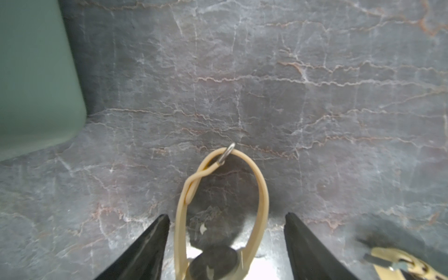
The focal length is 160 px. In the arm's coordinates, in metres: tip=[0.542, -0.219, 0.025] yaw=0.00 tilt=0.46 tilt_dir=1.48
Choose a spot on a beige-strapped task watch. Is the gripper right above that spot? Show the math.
Beige-strapped task watch: pixel (265, 201)
Spot straight below the gripper: (225, 216)
Error right in the picture ≈ 0.025 m
Error up in the picture ≈ 0.010 m
Picture right, in the arm's axes = (cos(yaw), sin(yaw)) = (cos(0.00), sin(0.00)) = (1.000, 0.000)
Picture up, in the arm's axes = (-sin(yaw), cos(yaw)) = (0.000, 1.000)
Move = error right * picture right + error up * picture up = 0.025 * (1.000, 0.000) + 0.010 * (0.000, 1.000) = (0.025, 0.010) m
New position = tip + move = (0.542, -0.219) + (0.025, 0.010) = (0.567, -0.209) m
Distance to move = sqrt(0.025^2 + 0.010^2) = 0.027 m
Lined up (within 0.02 m)? 0.027 >= 0.02, so no
